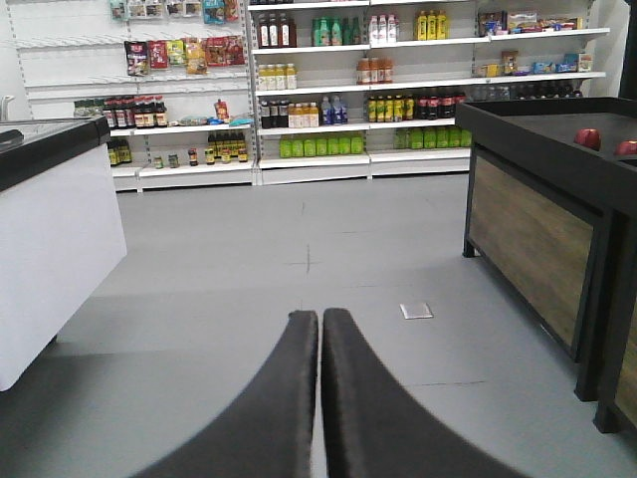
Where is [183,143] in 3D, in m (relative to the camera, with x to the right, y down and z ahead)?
(-1.122, -0.673, 4.235)

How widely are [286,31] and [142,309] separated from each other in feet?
8.13

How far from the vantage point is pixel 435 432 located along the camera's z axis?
7.0 centimetres

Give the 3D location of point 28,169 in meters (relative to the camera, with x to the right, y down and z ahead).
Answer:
(-0.724, -0.134, 1.264)

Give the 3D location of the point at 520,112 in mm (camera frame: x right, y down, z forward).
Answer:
(935, -505, 2266)

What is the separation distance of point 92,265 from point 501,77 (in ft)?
11.23

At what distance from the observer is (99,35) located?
4.00 metres

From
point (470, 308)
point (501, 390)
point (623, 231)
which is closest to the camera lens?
point (623, 231)

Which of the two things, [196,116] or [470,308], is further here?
[196,116]

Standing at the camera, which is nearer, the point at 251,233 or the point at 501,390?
the point at 501,390

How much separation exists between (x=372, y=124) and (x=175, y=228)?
1.81 m

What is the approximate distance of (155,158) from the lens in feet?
13.37

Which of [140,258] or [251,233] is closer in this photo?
[140,258]

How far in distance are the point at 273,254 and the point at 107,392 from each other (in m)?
1.18

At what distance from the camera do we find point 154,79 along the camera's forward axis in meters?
4.07

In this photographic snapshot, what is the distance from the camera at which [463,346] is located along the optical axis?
179.0 centimetres

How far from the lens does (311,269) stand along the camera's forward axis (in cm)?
246.5

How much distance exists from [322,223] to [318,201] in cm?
45.6

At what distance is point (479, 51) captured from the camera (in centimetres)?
412.2

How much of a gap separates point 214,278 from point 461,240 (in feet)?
4.42

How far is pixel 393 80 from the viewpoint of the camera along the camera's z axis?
4130 mm

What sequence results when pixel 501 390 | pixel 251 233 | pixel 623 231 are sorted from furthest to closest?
1. pixel 251 233
2. pixel 501 390
3. pixel 623 231

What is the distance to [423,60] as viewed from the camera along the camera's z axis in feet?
13.56
